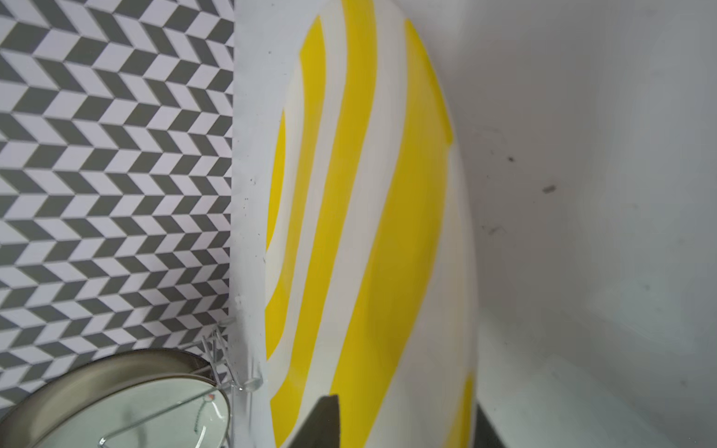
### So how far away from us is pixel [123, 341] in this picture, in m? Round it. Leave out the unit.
0.40

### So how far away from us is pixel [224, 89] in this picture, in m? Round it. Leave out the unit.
0.35

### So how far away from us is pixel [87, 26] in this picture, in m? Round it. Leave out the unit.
0.28

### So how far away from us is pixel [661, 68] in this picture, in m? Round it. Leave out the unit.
0.07

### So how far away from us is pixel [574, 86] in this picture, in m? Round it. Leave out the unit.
0.08

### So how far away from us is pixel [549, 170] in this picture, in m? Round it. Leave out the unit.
0.09

